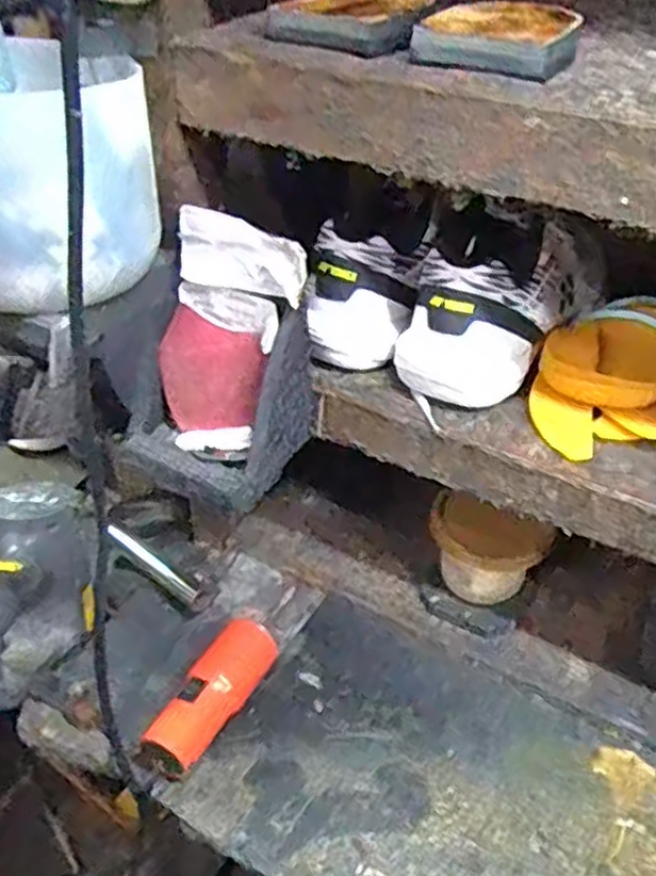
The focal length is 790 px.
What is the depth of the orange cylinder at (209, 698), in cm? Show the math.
Edges: (262, 625), (156, 768)
Actual span ≈ 13.1 cm
Apparent span = √((262 - 156)² + (768 - 625)²) = 178 px
Distance = focal length · actual span / apparent span = 790 · 13.1 / 178 = 58.1 cm
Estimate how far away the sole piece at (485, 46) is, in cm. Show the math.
Edges: (413, 27), (576, 51)
Actual span ≈ 8.7 cm
Apparent span = √((576 - 413)² + (51 - 27)²) = 165 px
Distance = focal length · actual span / apparent span = 790 · 8.7 / 165 = 41.7 cm
